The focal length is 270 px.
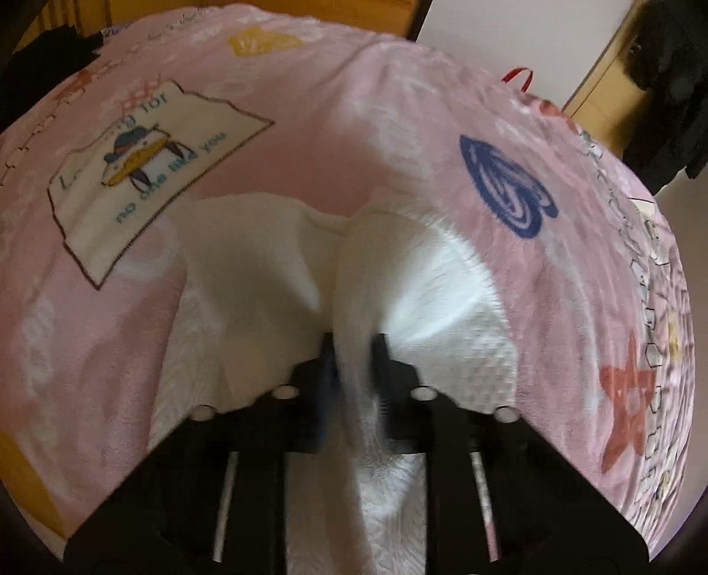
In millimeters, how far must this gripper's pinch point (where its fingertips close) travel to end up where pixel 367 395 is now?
34

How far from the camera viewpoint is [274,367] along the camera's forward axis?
113 millimetres

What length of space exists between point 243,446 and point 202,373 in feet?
0.218

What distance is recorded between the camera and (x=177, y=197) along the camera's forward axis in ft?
0.469

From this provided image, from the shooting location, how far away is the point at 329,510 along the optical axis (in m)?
0.087

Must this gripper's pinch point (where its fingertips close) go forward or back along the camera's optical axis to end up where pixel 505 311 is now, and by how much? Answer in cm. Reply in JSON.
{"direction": "forward", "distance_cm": 2.9}

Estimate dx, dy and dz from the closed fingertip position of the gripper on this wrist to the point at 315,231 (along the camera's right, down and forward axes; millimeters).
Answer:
(-21, -59, 10)

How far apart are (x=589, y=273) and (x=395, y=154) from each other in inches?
8.77

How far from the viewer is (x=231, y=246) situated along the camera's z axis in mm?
127

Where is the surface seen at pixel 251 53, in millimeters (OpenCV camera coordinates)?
(-133, -288, 248)

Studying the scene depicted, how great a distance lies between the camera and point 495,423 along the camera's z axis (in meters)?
0.062

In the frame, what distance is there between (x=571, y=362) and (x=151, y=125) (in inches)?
15.76

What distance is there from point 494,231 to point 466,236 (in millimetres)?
30

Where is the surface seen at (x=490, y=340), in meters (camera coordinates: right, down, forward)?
(0.065, 0.031, 0.118)

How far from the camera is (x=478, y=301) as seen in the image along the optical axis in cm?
12.4

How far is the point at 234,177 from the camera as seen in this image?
15.8cm

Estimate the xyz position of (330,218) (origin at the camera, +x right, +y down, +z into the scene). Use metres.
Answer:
(-0.013, -0.031, 0.146)

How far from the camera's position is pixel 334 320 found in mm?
113

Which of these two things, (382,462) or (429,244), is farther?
(429,244)

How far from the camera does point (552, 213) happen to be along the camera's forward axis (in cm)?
22.0

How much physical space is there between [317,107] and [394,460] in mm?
257

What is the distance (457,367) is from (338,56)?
14.74 inches

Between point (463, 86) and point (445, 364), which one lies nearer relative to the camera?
point (445, 364)

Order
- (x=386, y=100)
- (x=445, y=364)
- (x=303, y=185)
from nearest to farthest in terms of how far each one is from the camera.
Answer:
(x=445, y=364), (x=303, y=185), (x=386, y=100)

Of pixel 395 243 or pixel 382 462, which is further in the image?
pixel 395 243

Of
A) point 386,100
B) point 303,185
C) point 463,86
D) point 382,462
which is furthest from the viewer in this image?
point 463,86

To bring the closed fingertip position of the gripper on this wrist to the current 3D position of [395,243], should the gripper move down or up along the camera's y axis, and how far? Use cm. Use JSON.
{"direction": "up", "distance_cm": 5.1}
